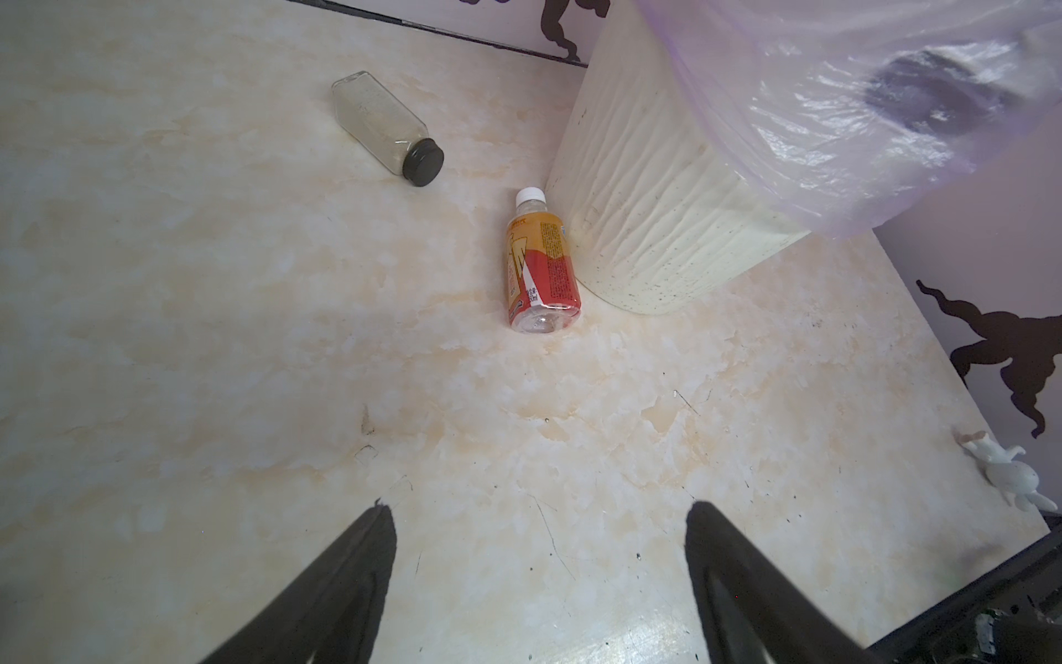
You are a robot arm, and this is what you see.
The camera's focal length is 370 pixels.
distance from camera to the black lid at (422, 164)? 13.6 inches
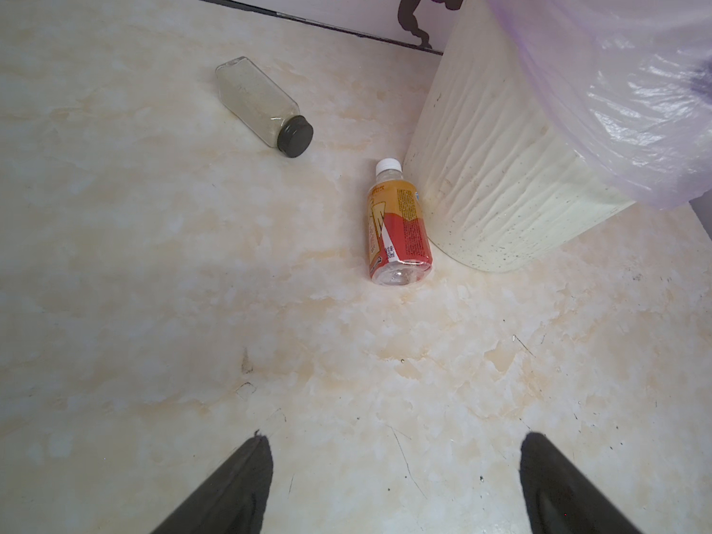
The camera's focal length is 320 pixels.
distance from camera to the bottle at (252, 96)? 13.2 inches
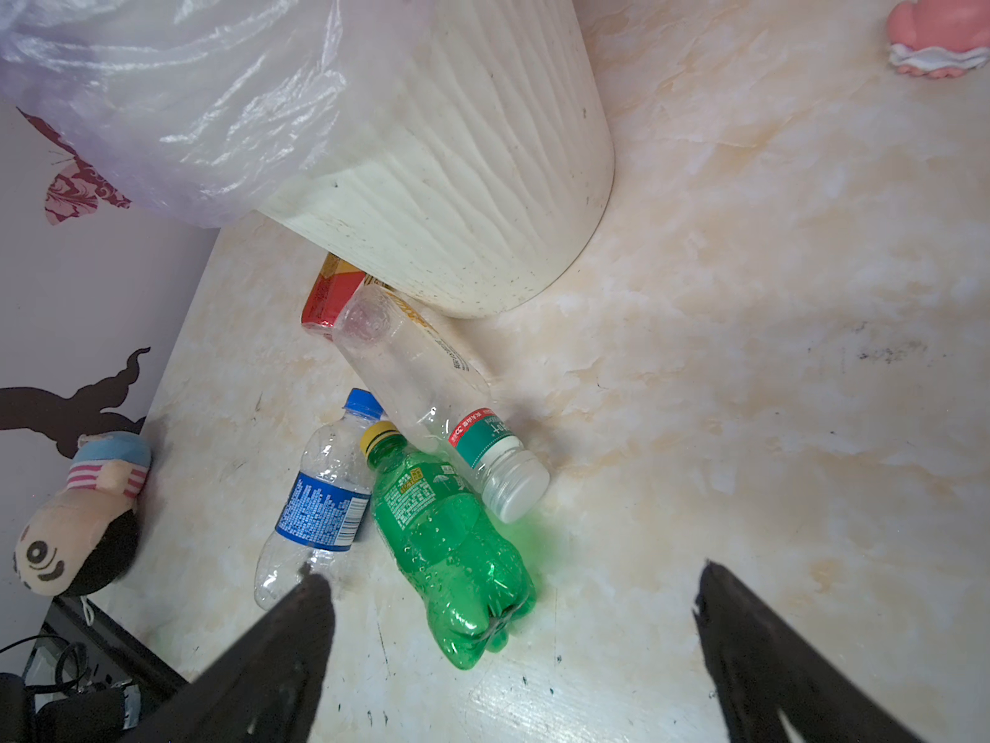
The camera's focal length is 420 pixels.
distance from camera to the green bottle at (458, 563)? 9.3 inches
